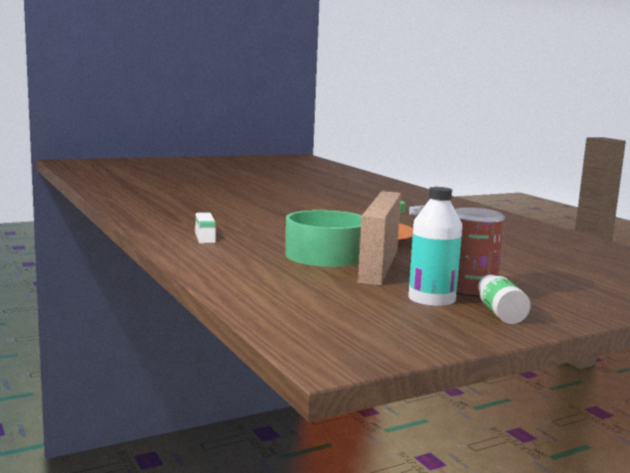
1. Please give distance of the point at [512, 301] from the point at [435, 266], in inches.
~4.3 in
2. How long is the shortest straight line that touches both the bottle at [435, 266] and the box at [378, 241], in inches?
~1.9 in
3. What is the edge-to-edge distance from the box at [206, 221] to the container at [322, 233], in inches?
~4.8 in
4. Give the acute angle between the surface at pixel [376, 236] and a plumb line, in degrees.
~0°
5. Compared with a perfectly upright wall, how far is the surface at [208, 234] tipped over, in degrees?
~0°
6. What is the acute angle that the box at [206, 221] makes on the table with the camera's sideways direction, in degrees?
~76°
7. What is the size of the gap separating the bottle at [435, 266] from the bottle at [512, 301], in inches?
~1.1 in
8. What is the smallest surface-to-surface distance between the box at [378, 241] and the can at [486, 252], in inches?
~3.4 in
